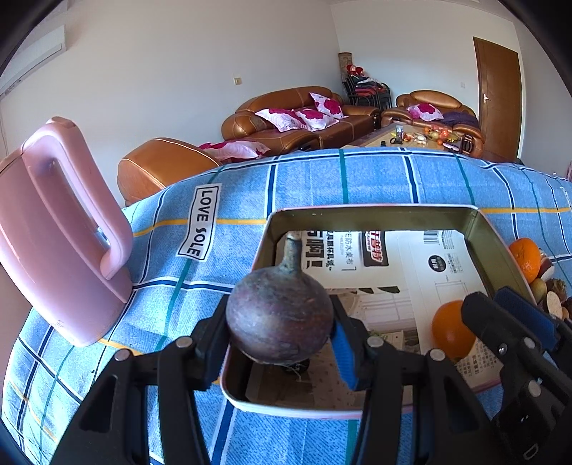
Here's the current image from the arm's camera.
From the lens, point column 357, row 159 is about 219 mm away.
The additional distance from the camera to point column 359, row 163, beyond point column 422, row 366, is 157 mm.
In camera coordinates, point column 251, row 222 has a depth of 225 mm.
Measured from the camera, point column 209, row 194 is 243 mm away.
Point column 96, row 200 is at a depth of 130 mm.
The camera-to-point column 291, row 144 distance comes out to 1654 mm.
